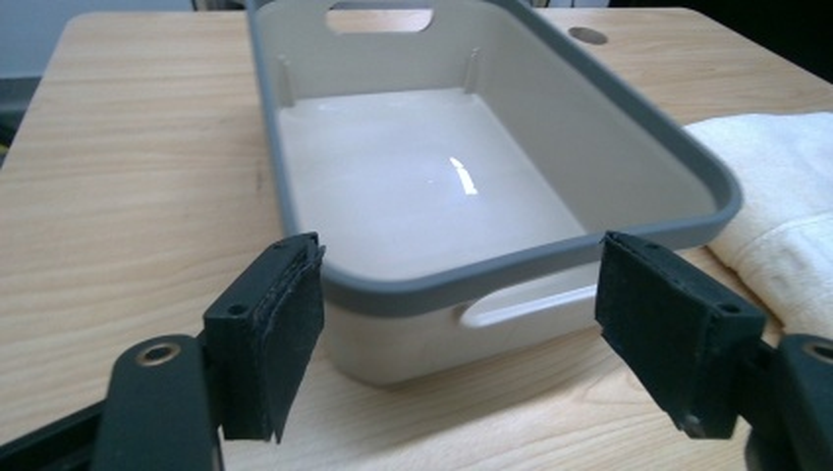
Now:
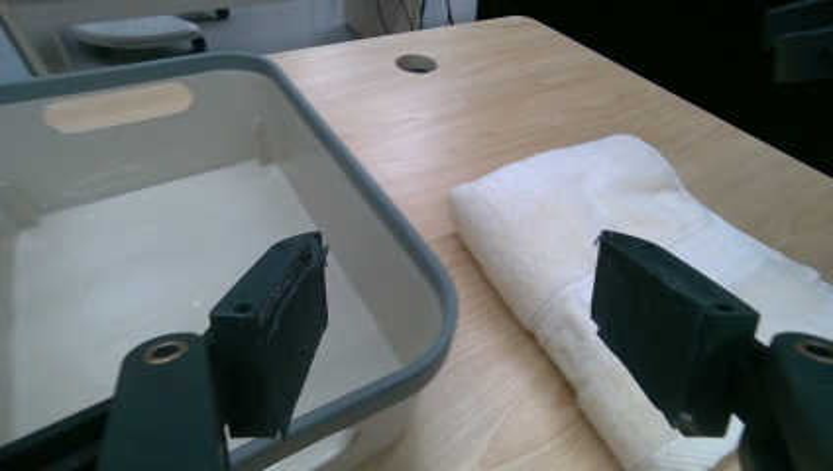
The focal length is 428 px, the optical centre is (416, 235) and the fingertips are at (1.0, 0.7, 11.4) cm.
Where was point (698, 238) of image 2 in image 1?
out of view
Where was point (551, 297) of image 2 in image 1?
[769, 229]
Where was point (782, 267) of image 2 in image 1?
out of view
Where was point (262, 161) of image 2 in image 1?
[466, 90]
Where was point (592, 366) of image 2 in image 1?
[813, 292]
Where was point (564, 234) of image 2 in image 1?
[784, 179]
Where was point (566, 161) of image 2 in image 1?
[777, 124]
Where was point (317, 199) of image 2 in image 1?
[521, 125]
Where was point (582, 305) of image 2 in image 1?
[805, 239]
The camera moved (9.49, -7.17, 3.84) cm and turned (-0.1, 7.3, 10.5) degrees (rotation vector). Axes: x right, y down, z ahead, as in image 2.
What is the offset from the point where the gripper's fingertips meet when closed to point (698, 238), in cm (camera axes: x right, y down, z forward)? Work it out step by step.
Same point in image 1: out of view, so can't triangulate
Depth by eye ≈ 27.2 cm
Right of the camera ≈ 18.1 cm
Down from the camera ≈ 0.2 cm
Offset = (right, down, depth) - fingertips = (18.1, 0.2, 27.2) - (1.0, 0.7, 11.4) = (17.1, -0.5, 15.8) cm
Is that point where the fingertips would close? no
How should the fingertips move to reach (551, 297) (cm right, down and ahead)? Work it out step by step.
Same point in image 1: (769, 229)
Lens distortion: small
Corrected for the turn = (769, 229) rotated by (0.1, -7.3, -10.5) degrees = (680, 175)
Shift in x = 680 - 551 = 129 px
Pixels from centre = 680 - 416 = 264 px
Depth = (focal length * move right - pixels from centre * move ahead) / shift = (428 * 9.49 - 264 * 3.84) / 129 = (4061.72 - 1013.76) / 129 = 3047.96 / 129 = 23.6 cm
Right of the camera = (x - centre x) * depth / focal length = (551 - 416) * 23.6 / 428 = 7.4 cm
Down from the camera = (y - centre y) * depth / focal length = (297 - 235) * 23.6 / 428 = 3.4 cm
Offset = (right, down, depth) - fingertips = (7.4, 3.4, 23.6) - (1.0, 0.7, 11.4) = (6.4, 2.7, 12.2) cm
Is that point where the fingertips would close? no
